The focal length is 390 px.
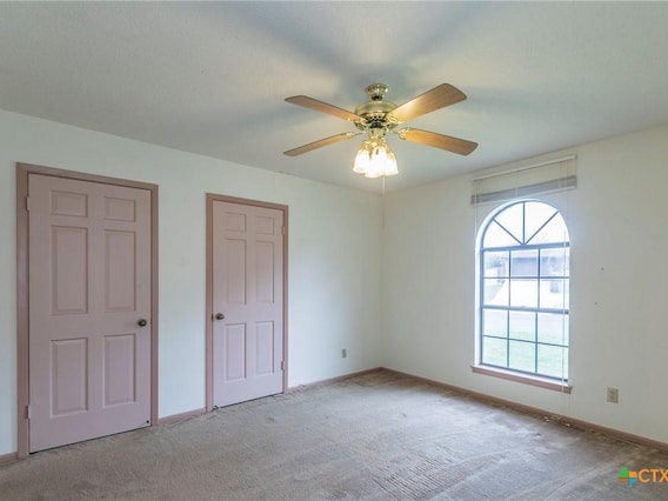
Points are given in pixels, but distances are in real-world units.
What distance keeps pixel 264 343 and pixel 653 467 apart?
3.33m

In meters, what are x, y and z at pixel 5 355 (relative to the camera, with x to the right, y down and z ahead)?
(-2.29, 0.73, 2.75)

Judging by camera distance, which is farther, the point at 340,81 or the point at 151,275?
the point at 151,275

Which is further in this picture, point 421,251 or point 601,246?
point 421,251

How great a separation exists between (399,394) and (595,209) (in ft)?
8.63

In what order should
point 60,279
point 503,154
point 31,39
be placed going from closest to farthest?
point 31,39 < point 60,279 < point 503,154

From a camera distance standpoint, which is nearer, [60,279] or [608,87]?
[608,87]

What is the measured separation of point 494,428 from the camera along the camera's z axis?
10.7 ft

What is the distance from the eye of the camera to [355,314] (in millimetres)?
5078

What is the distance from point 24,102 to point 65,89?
0.45 meters

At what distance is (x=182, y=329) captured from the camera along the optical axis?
359 cm

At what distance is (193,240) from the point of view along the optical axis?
3.69 metres

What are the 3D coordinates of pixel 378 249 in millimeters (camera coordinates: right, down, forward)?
(616, -8, 5380)

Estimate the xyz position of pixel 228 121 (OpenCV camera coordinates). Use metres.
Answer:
(-0.78, -0.96, 2.90)

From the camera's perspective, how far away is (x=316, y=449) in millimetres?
2925

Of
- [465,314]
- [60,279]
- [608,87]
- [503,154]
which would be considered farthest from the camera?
[465,314]

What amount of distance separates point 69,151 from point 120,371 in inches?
70.6

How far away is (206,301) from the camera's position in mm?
3736

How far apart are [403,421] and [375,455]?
716mm

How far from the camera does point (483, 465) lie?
8.76 feet

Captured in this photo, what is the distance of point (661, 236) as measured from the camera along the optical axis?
293 cm

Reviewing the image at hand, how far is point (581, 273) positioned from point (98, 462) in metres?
4.08

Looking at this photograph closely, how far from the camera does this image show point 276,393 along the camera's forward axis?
4208mm
